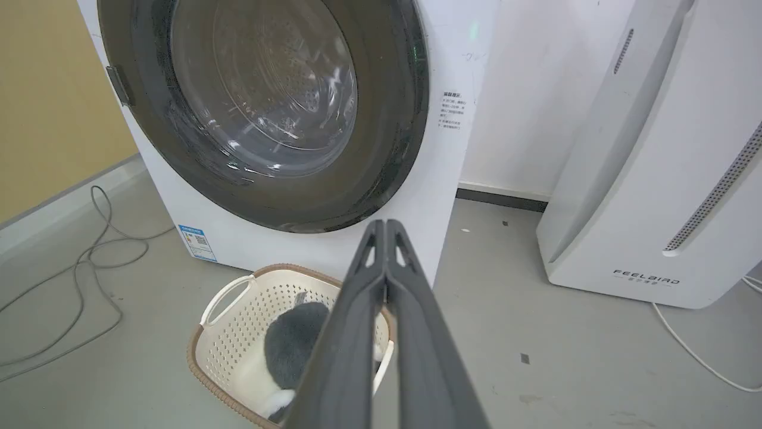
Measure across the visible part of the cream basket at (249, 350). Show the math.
Physical size: about 24.4 cm
Opposite edges: (226, 403), (287, 264)
Size in the image = sqrt((287 - 226)^2 + (403 - 264)^2) = 152 px
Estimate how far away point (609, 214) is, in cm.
57.5
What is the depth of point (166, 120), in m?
0.475
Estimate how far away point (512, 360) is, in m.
0.597
